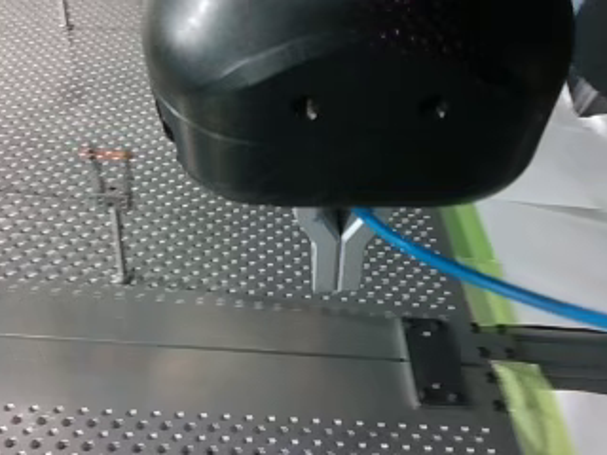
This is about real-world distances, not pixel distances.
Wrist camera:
What is the Euclidean distance between point (x=4, y=50) and point (x=558, y=175)?
The 3D distance between point (x=4, y=50) and point (x=558, y=175) comes to 811 mm.
Can you tell how far point (x=560, y=285) is from the camera?
Point (x=560, y=285) lies at roughly 683 mm from the camera.
quick q: point (x=38, y=366) under 200 mm from the cam?
No
Pick the farther one: point (x=69, y=397) or point (x=294, y=319).
Between point (x=294, y=319) and point (x=69, y=397), the one that lies farther from the camera is point (x=294, y=319).
At what distance from the camera does point (x=558, y=175) appear?
In this image, the depth of point (x=558, y=175) is roughly 835 mm.
Estimate how far point (x=38, y=366) lies from point (x=69, y=397) in the physical scene.
The real-world distance between point (x=69, y=397) and point (x=38, y=366) is approximately 43 mm.
How far apart are point (x=560, y=285) and point (x=294, y=319) in real space, point to point?
Taking depth into account, point (x=560, y=285) and point (x=294, y=319) are 327 mm apart.
